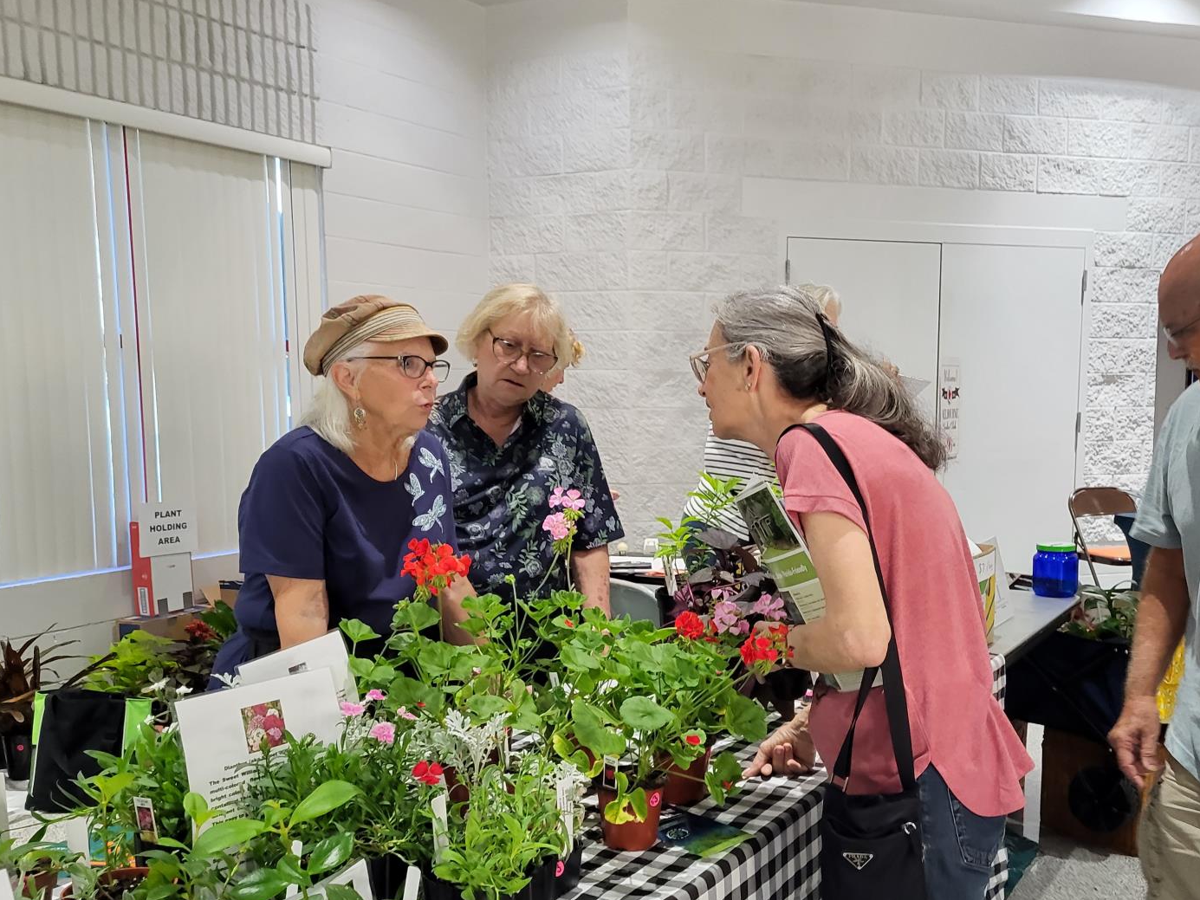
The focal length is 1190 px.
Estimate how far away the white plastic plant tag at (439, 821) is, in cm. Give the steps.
Edge pixels: (439, 791), (440, 859)
Physical size ≈ 7.4 cm
Apparent size = √((440 − 439)² + (859 − 791)²) = 68 px
Distance = focal length × physical size ÷ apparent size = 1190 × 7.4 ÷ 68 = 129.5 cm
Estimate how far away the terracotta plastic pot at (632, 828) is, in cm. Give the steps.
Edge pixels: (644, 789), (643, 851)
Physical size ≈ 8.7 cm
Apparent size = √((644 − 643)² + (851 − 789)²) = 62 px
Distance = focal length × physical size ÷ apparent size = 1190 × 8.7 ÷ 62 = 167.0 cm
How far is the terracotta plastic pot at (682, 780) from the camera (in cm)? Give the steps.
Edge pixels: (706, 753), (664, 804)
Physical size ≈ 10.0 cm
Apparent size = √((706 − 664)² + (804 − 753)²) = 66 px
Distance = focal length × physical size ÷ apparent size = 1190 × 10.0 ÷ 66 = 180.3 cm
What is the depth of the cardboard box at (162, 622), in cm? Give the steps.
Edge pixels: (115, 623), (210, 608)
Physical size ≈ 29.3 cm
Apparent size = √((210 − 115)² + (623 − 608)²) = 96 px
Distance = focal length × physical size ÷ apparent size = 1190 × 29.3 ÷ 96 = 363.2 cm
